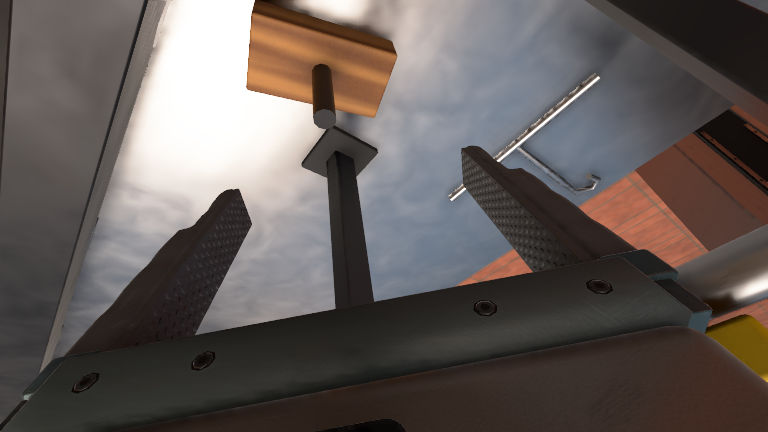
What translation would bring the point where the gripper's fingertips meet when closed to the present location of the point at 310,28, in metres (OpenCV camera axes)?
(-0.036, -0.119, 0.049)

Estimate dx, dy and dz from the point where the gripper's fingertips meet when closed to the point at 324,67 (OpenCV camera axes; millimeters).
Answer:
(-29, -98, 65)

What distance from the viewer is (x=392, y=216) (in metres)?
0.471

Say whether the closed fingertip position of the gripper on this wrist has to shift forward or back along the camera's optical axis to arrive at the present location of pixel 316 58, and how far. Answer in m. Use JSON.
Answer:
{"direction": "forward", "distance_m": 0.064}

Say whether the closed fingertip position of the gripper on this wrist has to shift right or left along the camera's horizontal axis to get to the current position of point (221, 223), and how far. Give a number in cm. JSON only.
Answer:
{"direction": "left", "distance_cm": 6.1}

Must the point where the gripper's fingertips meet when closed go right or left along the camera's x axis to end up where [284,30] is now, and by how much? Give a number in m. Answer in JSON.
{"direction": "left", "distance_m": 0.054}

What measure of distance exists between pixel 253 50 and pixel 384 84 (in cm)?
10.4

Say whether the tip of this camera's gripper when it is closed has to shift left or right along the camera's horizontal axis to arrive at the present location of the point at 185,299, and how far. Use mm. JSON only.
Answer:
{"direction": "left", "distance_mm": 56}

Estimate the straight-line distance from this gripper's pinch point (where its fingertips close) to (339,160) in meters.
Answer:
0.155

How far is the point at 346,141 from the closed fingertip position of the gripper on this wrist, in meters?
0.163

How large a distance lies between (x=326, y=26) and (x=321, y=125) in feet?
0.284

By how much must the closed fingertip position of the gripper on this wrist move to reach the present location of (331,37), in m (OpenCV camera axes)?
(-0.022, -0.115, 0.054)

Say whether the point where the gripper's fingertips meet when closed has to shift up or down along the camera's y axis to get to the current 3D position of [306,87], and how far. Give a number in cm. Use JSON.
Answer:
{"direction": "up", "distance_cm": 8.8}

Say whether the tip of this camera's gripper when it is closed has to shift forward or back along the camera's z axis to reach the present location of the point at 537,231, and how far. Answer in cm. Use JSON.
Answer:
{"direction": "back", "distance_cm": 8.6}

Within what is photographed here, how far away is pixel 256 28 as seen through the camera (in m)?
0.249

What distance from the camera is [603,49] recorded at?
1.088 ft

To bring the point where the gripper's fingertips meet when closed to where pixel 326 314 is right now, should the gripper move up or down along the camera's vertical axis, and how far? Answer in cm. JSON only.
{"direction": "down", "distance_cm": 3.9}

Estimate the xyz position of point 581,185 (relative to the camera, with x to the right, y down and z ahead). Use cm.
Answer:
(27.0, -4.2, 48.1)

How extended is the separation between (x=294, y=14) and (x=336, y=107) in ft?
0.246

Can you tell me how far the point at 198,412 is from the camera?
0.063m
